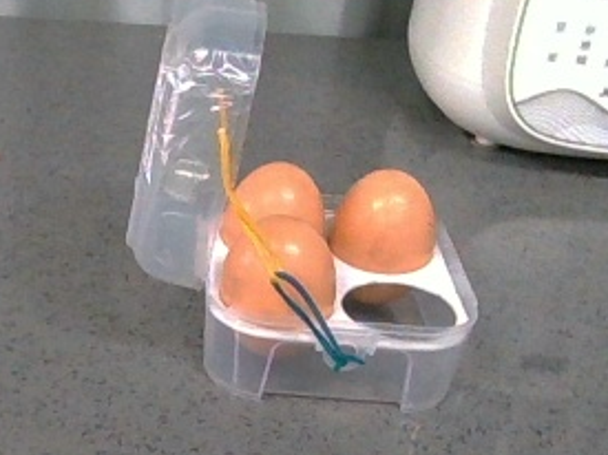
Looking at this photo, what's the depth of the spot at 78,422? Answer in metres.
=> 0.297
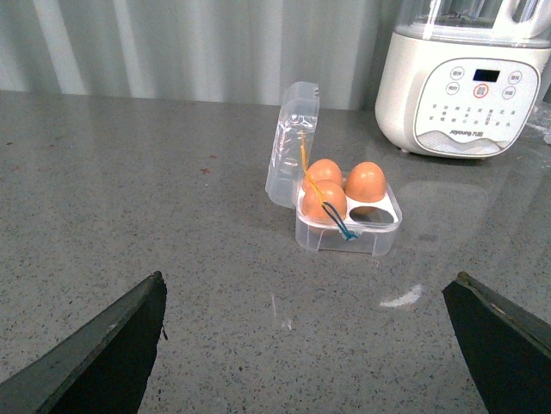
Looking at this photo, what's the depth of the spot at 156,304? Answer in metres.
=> 0.093
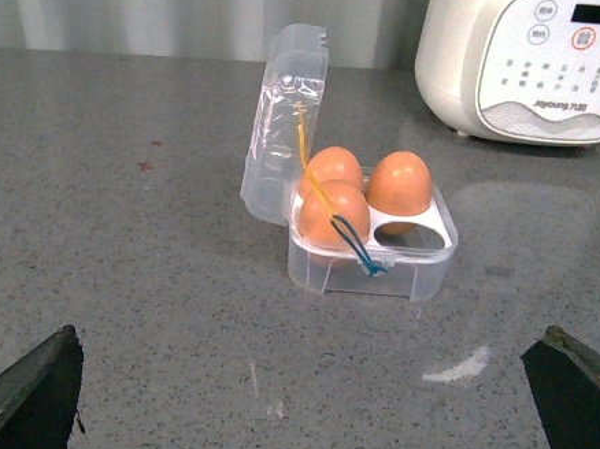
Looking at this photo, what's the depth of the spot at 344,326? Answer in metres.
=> 0.306
